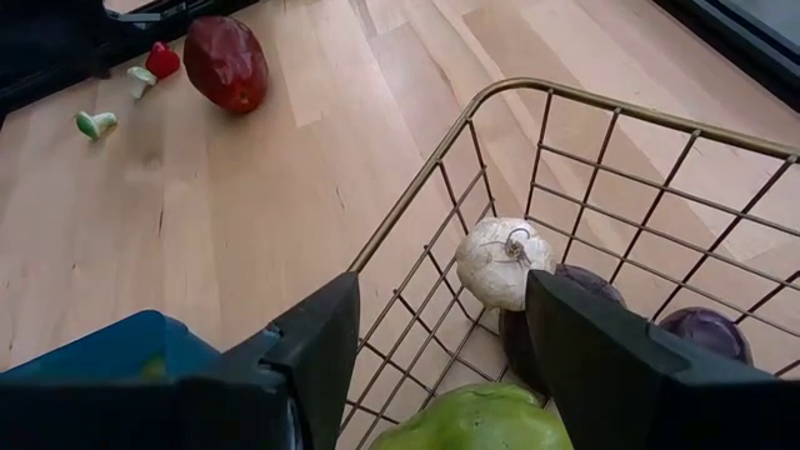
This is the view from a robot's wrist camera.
**What's the distance between the gripper's fingertips and the white bulb at [506, 264]? A rough figure will do.**
Distance is 6 cm.

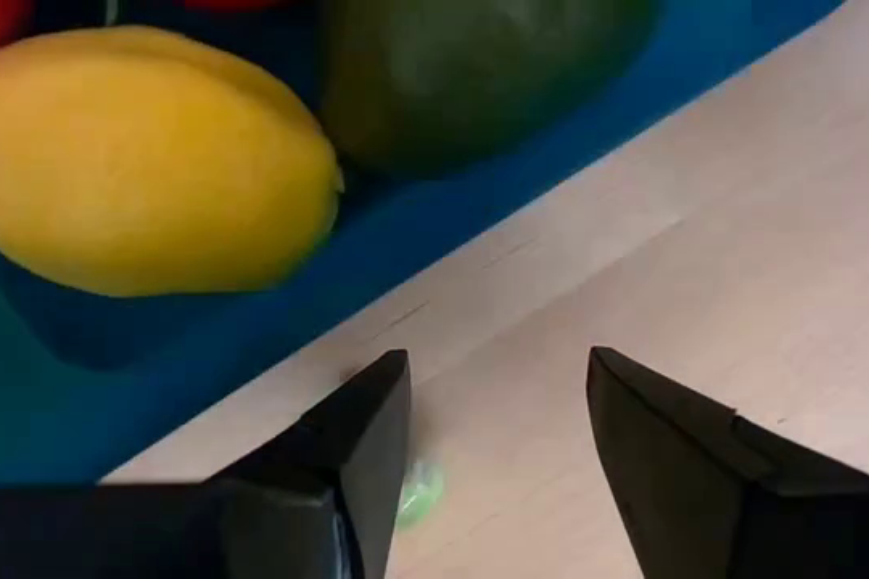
**What's the distance between the gripper's fingertips and the yellow lemon-shaped fruit at [139, 161]? A rough figure will do.**
Distance is 8 cm.

